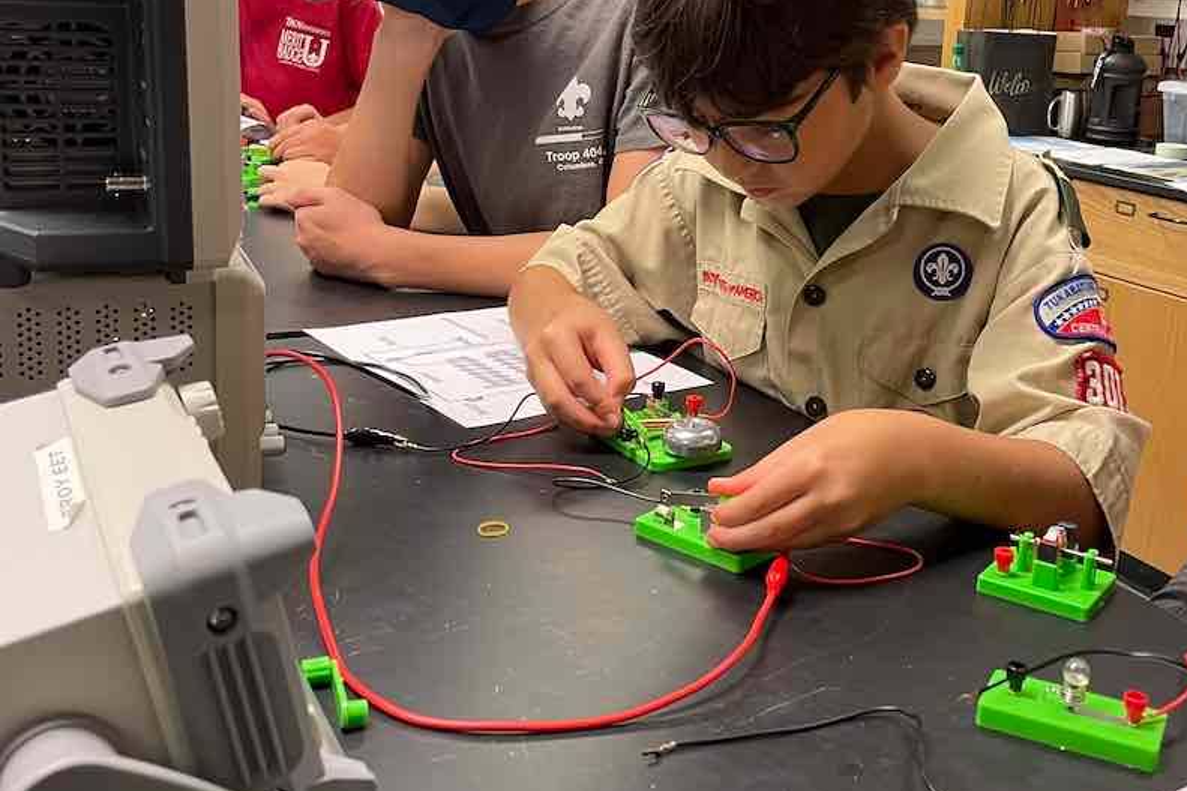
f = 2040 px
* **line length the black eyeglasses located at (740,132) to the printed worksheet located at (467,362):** 0.4 meters
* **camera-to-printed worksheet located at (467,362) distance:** 1.7 meters
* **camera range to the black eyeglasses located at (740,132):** 1.5 meters
